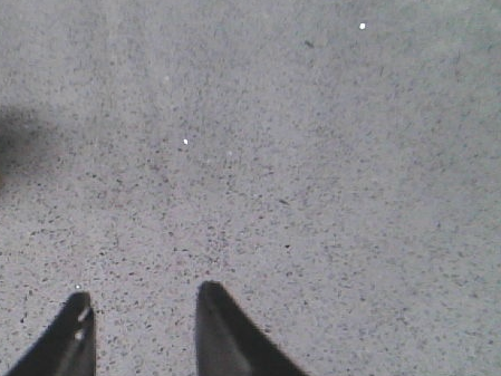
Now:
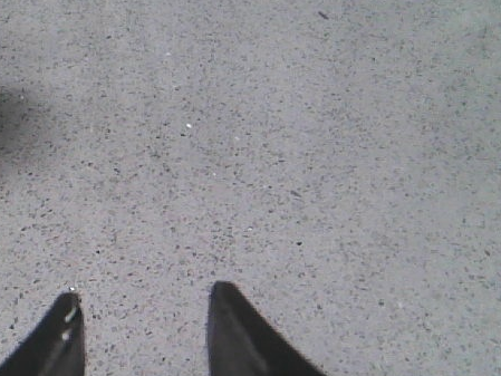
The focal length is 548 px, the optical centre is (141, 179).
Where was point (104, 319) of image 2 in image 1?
[107, 314]
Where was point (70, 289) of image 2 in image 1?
[76, 287]
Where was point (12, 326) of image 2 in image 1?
[22, 320]
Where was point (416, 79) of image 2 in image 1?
[395, 101]
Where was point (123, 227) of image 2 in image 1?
[124, 231]
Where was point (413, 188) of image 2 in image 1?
[392, 197]
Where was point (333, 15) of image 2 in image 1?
[318, 43]
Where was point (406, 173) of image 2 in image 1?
[386, 184]
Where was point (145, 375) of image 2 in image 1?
[145, 363]
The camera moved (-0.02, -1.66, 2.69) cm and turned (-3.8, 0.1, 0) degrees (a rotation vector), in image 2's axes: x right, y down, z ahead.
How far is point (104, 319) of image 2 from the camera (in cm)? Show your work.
Match in image 1: (107, 314)
Lens distortion: small
With the camera's turn undone = (107, 314) rotated by (3.8, -0.1, 0) degrees = (107, 276)
Parallax in y = 276 - 319 = -43 px
Pixels from centre = 276 - 179 = 97 px
Depth = (focal length * move down - pixels from centre * move ahead) / parallax = (548 * (-1.66) - 97 * 2.69) / (-43) = (-909.68 - 260.93) / (-43) = -1170.61 / (-43) = 27.2 cm
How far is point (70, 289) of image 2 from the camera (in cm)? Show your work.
Match in image 1: (76, 287)
Lens distortion: small
With the camera's turn undone = (76, 287) rotated by (3.8, -0.1, 0) degrees = (76, 250)
Parallax in y = 250 - 289 = -39 px
Pixels from centre = 250 - 179 = 71 px
Depth = (focal length * move down - pixels from centre * move ahead) / parallax = (548 * (-1.66) - 71 * 2.69) / (-39) = (-909.68 - 190.99) / (-39) = -1100.67 / (-39) = 28.2 cm
